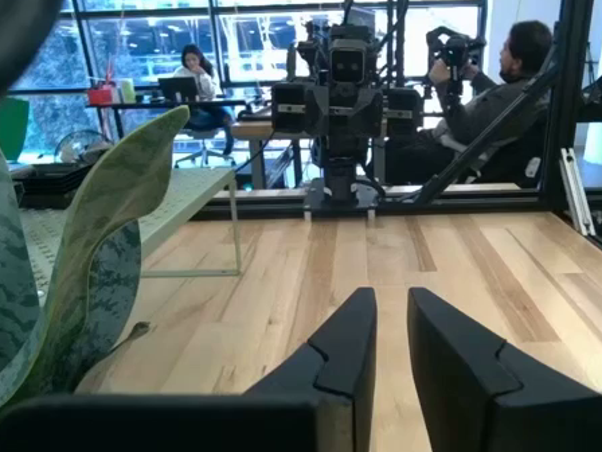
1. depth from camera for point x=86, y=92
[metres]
4.111 m.
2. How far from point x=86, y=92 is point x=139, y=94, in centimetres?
42.6 cm.
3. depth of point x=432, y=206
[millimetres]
725 mm.
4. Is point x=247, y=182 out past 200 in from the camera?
No.
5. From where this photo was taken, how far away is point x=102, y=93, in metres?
4.092 m.
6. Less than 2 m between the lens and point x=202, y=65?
No.
